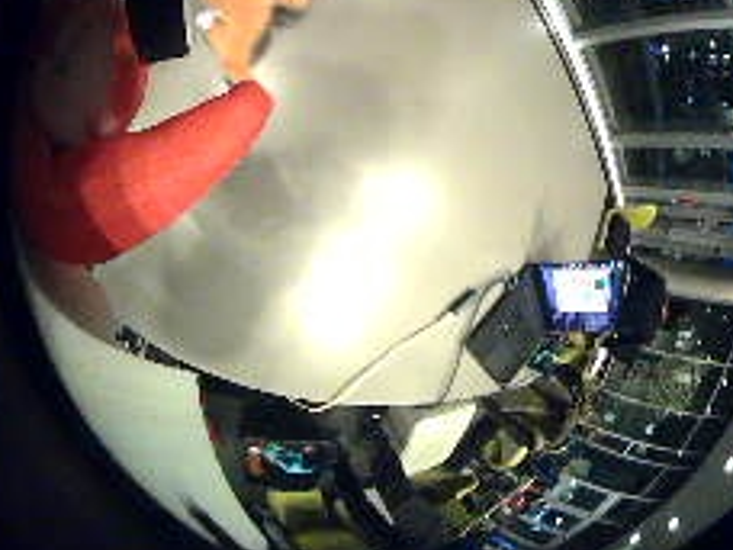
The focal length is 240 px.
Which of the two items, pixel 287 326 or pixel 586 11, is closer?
pixel 287 326

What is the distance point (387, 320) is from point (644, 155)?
3997 mm

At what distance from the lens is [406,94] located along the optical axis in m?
0.262

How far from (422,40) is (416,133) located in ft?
0.485

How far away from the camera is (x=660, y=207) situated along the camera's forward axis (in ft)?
5.002

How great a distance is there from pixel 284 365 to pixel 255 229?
195 mm

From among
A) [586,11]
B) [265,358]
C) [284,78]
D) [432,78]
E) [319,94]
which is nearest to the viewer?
[284,78]

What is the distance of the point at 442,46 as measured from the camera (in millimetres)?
238

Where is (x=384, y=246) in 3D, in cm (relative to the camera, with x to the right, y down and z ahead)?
(2.4, -4.0, 34.9)

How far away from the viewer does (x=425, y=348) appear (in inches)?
18.45

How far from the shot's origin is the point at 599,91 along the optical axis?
1013 millimetres

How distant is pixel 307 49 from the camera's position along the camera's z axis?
0.201 m

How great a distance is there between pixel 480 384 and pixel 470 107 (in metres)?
0.681

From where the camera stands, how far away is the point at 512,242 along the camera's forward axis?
472 mm

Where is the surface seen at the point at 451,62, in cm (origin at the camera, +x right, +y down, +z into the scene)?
(11.6, -32.1, 25.5)

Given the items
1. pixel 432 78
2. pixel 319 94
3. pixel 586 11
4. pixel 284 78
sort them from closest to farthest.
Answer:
pixel 284 78 < pixel 319 94 < pixel 432 78 < pixel 586 11

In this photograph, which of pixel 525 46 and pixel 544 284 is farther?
pixel 544 284

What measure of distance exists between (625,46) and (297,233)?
334.8 centimetres

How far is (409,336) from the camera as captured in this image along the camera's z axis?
437 mm

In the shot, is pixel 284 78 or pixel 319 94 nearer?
pixel 284 78

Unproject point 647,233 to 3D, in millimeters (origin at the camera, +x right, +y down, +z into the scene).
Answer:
(4028, -100, 2014)

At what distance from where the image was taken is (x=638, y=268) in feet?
2.727

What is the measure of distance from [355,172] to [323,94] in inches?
4.06
